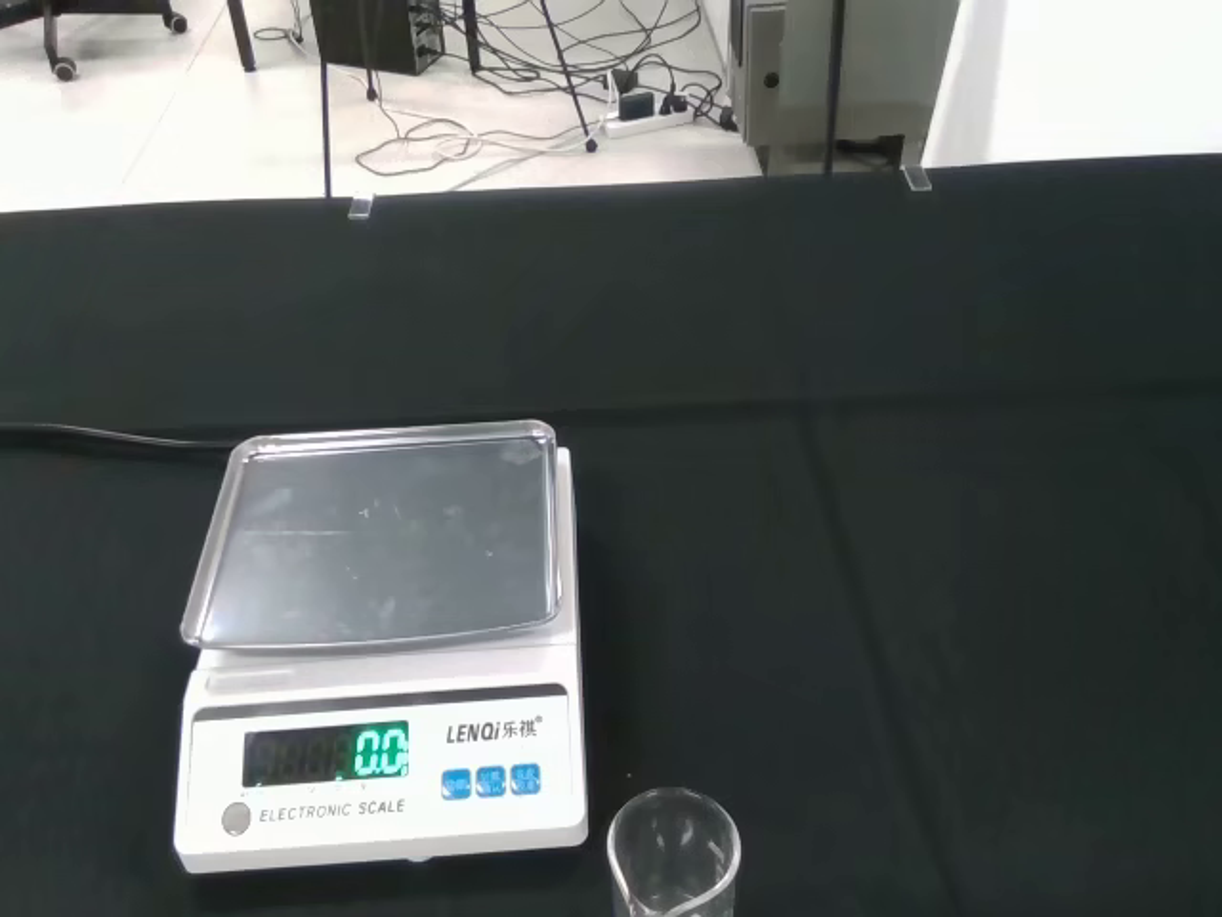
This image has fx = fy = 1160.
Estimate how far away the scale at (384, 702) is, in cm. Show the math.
Actual size ≈ 18.2 cm
Edge pixels: (201, 654), (577, 638)
Apparent size = sqrt((577 - 201)^2 + (654 - 638)^2) = 376 px
Depth = focal length * actual size / apparent size = 1160 * 18.2 / 376 = 56.1 cm
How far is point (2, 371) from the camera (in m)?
0.848
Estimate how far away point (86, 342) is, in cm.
87.4
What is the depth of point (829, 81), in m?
2.315
